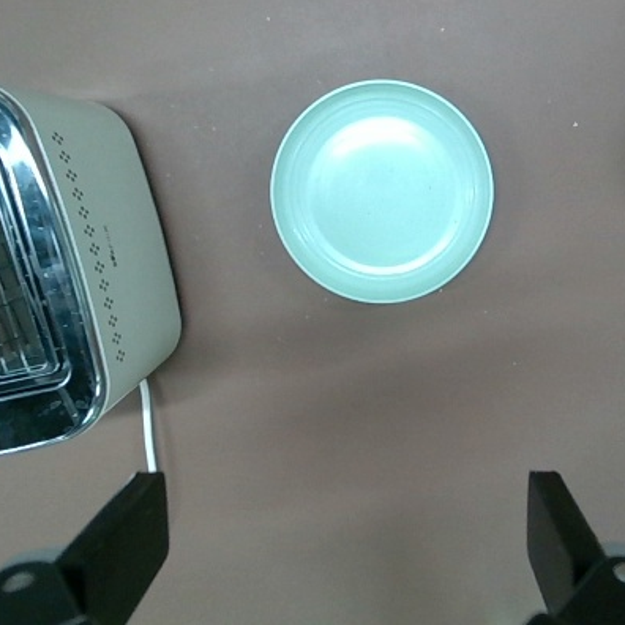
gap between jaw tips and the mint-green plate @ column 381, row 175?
41.8 centimeters
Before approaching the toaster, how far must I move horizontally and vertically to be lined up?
Left by 22.5 centimeters, then up by 1.3 centimeters
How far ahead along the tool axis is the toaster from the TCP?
23.2 centimeters
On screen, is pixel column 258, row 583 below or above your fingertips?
Below
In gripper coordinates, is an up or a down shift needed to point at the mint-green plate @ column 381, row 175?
Up
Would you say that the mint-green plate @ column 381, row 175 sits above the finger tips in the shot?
Yes
